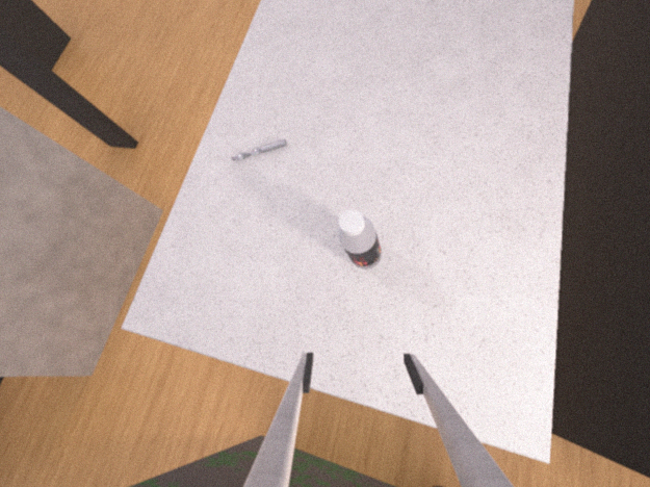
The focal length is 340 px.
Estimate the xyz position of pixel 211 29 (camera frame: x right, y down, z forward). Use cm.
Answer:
(-74.0, -140.1, 221.2)

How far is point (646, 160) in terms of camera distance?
752mm

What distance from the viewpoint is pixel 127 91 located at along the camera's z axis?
7.254ft

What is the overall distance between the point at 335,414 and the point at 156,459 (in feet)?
2.428

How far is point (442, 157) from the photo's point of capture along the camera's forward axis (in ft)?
1.813

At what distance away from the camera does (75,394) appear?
152.0 centimetres

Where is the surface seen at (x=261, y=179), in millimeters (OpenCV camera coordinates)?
(-118, -120, 632)

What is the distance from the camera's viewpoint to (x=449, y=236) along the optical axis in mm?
504

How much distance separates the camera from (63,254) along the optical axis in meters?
1.333

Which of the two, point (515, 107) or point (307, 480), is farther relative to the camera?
point (307, 480)

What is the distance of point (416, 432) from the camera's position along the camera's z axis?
1.136 m

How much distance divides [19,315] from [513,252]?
1574 millimetres

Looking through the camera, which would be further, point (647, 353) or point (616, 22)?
point (616, 22)

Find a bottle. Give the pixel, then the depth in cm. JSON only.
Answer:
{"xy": [359, 239], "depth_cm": 42.7}

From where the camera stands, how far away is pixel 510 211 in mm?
494

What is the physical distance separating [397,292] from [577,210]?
3.141ft

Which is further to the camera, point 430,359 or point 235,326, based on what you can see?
point 235,326

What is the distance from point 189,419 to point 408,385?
122.0cm
